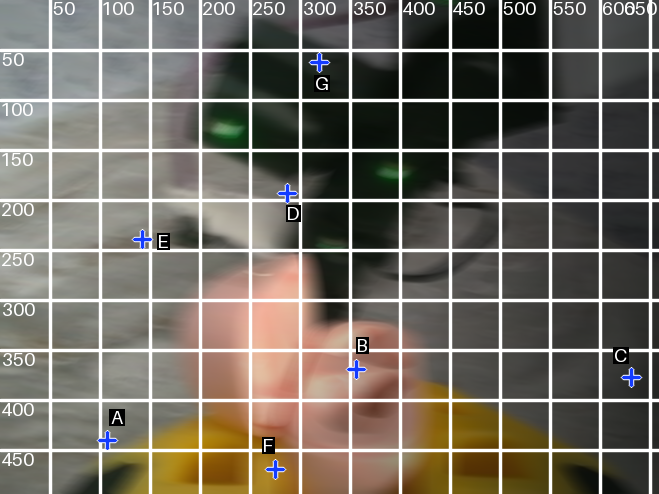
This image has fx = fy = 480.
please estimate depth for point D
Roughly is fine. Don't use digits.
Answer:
Five hundred forty-three millimetres.
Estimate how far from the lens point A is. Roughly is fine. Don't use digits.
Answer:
Three hundred eighteen millimetres.
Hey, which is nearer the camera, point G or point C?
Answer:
Point G.
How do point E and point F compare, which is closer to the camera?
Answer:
Point F.
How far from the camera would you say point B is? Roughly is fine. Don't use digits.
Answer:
Eighty millimetres.
